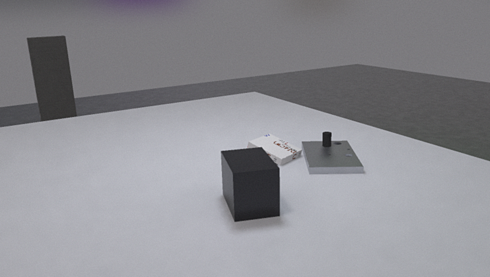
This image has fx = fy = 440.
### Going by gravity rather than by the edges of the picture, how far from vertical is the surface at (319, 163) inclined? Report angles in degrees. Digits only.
90

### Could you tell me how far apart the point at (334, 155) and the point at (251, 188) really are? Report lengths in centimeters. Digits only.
28.5

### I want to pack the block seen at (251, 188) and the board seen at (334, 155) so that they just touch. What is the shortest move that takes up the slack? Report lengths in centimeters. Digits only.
10.7

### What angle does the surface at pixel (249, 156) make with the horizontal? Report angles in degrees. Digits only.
0

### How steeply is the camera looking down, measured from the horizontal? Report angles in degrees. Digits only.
17

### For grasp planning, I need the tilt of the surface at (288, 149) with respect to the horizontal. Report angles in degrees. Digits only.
14

